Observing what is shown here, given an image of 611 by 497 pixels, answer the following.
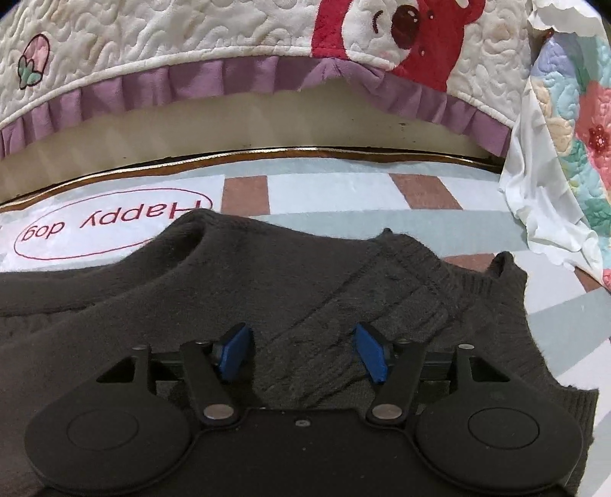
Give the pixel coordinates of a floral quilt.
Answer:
[573,134]

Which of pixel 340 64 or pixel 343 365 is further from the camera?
pixel 340 64

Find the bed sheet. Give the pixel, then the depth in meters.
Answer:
[344,191], 0.282 meters

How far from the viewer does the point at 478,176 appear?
332 millimetres

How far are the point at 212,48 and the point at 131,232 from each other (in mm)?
200

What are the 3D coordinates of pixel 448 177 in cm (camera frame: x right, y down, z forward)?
(18.5, -11.1, 31.8)

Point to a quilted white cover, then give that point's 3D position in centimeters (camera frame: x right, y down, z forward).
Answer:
(191, 38), at (-11.1, -22.8, 20.6)

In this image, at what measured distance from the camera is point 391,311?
0.141 meters

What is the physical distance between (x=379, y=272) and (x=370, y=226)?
105 mm

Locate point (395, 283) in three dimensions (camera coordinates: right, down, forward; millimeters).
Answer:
(50, 9, 149)

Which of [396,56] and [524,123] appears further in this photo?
[524,123]

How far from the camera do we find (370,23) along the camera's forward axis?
7.37 inches

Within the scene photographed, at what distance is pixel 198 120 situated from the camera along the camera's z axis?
28.5cm

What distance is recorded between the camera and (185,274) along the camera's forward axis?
0.144 metres

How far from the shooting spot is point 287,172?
0.299m

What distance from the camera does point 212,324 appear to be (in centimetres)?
13.5

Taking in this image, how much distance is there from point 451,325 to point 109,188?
14.33 inches

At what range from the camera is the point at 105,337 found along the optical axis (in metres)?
0.120

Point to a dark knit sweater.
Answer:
[306,275]

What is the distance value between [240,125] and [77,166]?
0.237 m

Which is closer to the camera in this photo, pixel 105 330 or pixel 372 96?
pixel 105 330
